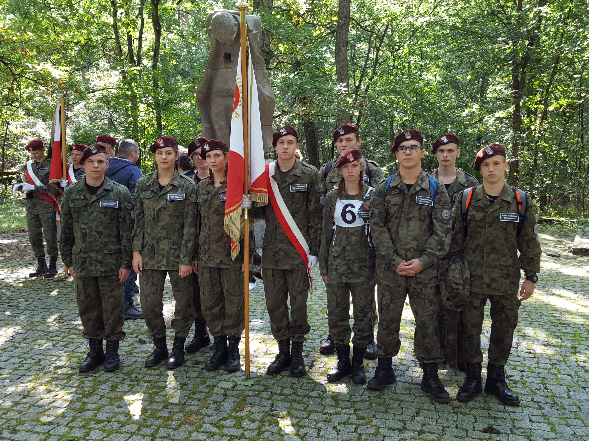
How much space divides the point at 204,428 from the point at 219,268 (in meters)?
1.53

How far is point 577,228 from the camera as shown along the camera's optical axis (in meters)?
14.5

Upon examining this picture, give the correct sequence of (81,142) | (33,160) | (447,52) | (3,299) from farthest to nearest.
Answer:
(447,52)
(81,142)
(33,160)
(3,299)

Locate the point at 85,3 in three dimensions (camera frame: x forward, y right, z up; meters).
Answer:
(15.55, -7.70, 8.00)

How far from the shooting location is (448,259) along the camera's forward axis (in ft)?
12.5

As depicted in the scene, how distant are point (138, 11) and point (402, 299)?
17504 millimetres

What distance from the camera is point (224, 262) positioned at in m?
4.21

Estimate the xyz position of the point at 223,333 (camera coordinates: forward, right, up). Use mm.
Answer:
(4344, -729, -1160)

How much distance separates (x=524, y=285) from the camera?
145 inches

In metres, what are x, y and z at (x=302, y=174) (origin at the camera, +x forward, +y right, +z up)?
(4.25, 0.08, 0.47)

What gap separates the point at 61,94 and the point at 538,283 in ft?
32.2

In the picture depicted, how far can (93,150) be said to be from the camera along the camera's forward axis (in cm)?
427

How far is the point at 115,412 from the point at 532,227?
3788mm

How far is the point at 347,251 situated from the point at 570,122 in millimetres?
18191

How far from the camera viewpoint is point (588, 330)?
207 inches

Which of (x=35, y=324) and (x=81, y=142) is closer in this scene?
(x=35, y=324)

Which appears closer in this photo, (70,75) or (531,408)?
(531,408)

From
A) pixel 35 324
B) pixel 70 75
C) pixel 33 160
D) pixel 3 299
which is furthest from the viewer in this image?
pixel 70 75

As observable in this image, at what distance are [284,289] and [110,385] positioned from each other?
72.9 inches

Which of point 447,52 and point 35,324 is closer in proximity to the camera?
point 35,324

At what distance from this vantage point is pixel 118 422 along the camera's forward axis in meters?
3.31

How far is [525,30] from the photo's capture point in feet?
49.3

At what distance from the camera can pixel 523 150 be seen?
57.0ft
